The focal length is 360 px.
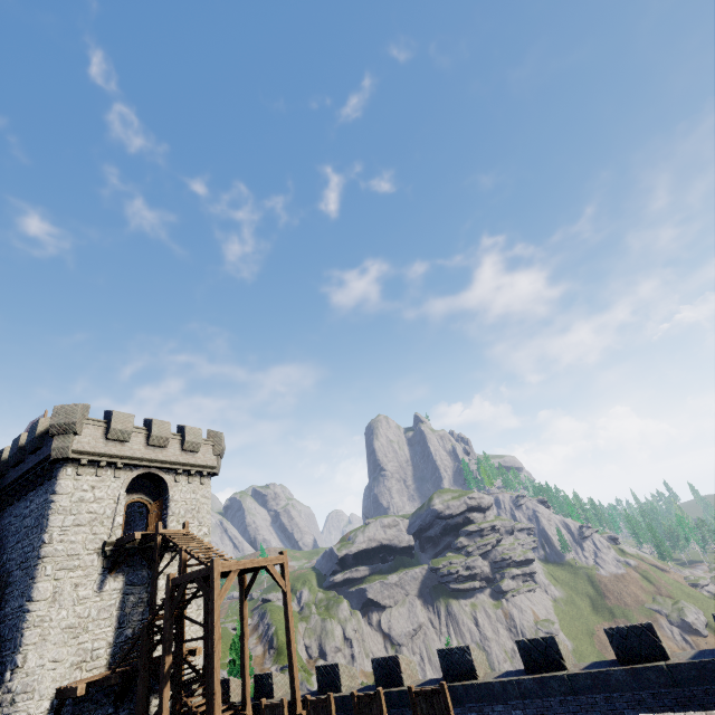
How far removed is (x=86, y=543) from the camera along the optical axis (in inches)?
768

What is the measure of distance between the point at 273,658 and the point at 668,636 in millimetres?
78710

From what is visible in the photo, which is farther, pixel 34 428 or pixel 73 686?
pixel 34 428

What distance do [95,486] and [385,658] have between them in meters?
18.4

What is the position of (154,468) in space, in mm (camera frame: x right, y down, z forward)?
(-13790, 7560, 24312)

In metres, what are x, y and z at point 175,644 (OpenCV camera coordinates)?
(-8.55, 13.49, 16.83)

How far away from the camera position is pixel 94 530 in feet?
65.9

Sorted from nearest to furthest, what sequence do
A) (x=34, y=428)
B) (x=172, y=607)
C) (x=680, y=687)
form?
(x=680, y=687), (x=172, y=607), (x=34, y=428)

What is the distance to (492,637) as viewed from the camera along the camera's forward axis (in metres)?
75.1

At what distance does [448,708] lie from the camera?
948cm

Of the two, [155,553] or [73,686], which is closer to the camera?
[73,686]

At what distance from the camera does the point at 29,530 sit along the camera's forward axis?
64.4 ft

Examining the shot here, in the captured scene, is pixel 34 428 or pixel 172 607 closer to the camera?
pixel 172 607

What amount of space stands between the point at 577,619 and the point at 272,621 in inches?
2625

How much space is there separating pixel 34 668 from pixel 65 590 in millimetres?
2982

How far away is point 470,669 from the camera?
12641 millimetres

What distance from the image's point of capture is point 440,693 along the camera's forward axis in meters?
9.74

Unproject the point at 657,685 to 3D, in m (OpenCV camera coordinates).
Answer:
(8.42, 9.20, 10.03)

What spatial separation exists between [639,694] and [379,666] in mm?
8735

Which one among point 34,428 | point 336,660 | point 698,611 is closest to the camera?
point 34,428

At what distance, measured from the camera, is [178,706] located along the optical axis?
15.7 meters

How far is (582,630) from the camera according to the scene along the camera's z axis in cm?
7731

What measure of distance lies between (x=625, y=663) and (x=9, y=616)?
2628cm
